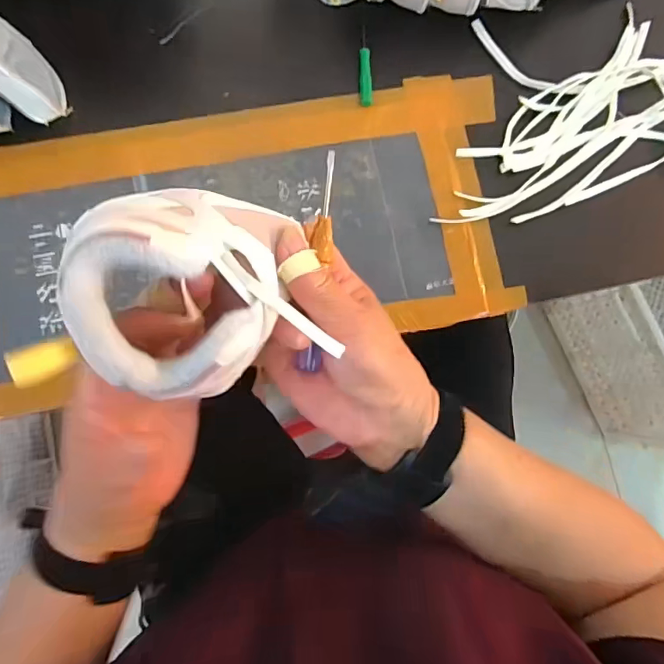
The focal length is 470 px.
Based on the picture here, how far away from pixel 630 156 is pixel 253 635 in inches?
17.73

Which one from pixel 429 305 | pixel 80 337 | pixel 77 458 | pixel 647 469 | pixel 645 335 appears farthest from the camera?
pixel 647 469

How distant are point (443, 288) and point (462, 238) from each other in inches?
1.79

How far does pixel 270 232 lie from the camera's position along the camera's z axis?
0.790 feet

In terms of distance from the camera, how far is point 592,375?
1.11m

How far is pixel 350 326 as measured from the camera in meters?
0.25

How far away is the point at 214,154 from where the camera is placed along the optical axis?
0.38m

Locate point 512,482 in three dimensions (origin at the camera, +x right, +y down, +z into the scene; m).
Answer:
(0.106, 0.088, 0.279)

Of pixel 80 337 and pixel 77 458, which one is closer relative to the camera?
pixel 80 337

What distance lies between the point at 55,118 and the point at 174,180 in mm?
99

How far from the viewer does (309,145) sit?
38.8 cm

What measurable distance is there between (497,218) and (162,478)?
315 mm

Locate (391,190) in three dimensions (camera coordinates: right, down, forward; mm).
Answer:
(48, -115, 384)

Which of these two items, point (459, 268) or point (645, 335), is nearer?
point (459, 268)

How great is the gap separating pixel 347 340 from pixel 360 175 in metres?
0.19

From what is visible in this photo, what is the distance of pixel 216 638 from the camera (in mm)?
260

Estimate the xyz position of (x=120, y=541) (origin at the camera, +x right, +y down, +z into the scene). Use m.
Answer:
(-0.124, 0.123, 0.279)

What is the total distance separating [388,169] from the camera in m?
0.39

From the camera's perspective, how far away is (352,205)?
0.38m

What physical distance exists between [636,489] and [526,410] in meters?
0.27

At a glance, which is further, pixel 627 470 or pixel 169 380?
pixel 627 470

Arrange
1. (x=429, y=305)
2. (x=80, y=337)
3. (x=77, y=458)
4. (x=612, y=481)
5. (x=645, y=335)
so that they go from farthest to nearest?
1. (x=612, y=481)
2. (x=645, y=335)
3. (x=429, y=305)
4. (x=77, y=458)
5. (x=80, y=337)

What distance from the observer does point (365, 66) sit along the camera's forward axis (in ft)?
1.29
